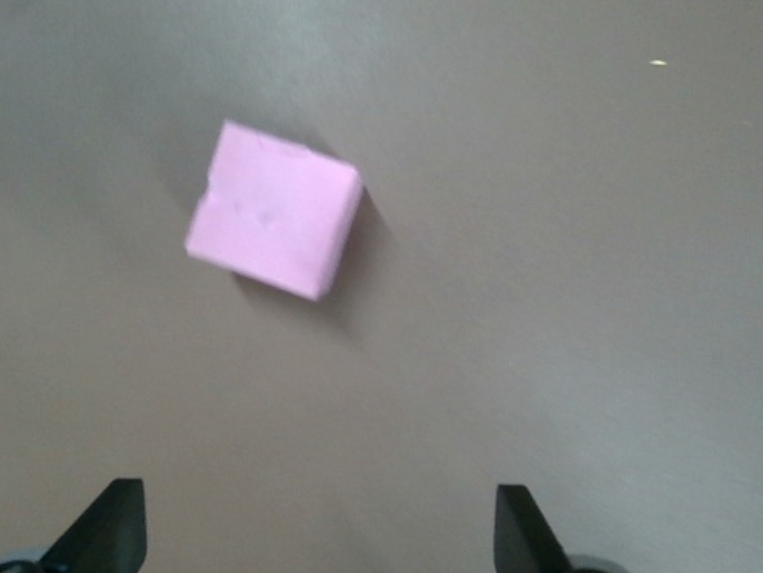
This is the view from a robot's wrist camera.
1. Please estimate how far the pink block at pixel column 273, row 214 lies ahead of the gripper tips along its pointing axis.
Roughly 4.1 inches ahead of the tips.
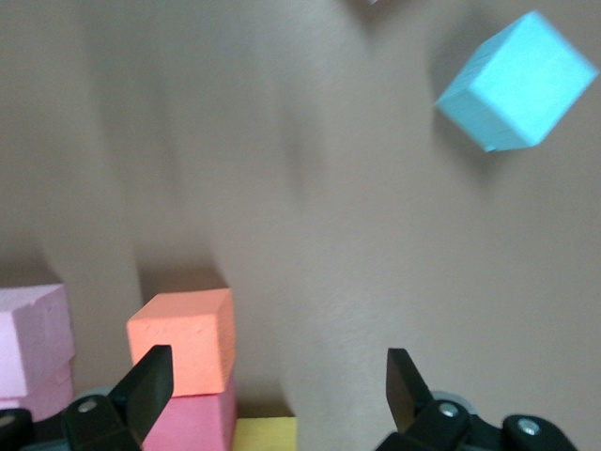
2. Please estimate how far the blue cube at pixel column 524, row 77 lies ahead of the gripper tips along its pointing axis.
Roughly 3.2 inches ahead of the tips.
